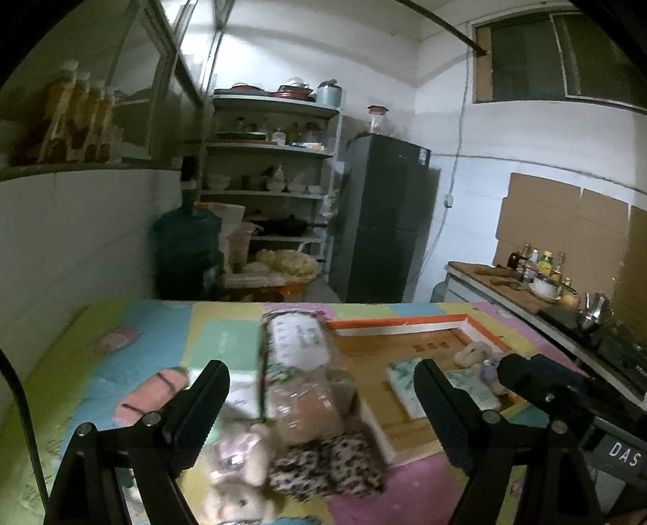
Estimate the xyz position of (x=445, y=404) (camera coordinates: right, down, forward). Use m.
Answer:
(0.043, 0.048, 0.076)

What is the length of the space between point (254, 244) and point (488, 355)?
1920 millimetres

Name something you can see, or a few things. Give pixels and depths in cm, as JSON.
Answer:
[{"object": "small plush bears", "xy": [240, 472], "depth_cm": 14.4}, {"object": "leopard-print cloth", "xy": [326, 464], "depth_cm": 16.9}, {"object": "colourful mat", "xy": [153, 329], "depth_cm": 34.1}]

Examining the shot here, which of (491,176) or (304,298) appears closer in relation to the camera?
(304,298)

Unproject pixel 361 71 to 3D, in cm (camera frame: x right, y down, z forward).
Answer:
(36.3, -191.0, 211.7)

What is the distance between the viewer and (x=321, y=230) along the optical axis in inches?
84.78

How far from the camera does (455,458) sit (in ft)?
0.194

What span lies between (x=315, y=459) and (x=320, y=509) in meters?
0.047

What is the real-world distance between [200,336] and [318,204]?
2092 millimetres

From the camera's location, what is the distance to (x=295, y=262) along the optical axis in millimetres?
1332

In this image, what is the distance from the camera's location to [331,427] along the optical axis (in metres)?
0.189

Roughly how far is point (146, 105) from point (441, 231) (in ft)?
7.288

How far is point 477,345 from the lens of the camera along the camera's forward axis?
33.6 centimetres

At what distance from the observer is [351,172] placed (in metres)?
2.137

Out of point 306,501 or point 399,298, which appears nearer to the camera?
point 306,501

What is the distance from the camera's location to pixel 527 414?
0.778ft

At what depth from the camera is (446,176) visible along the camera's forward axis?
2031 mm

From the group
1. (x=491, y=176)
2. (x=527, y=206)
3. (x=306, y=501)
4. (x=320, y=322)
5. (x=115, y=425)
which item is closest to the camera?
(x=306, y=501)
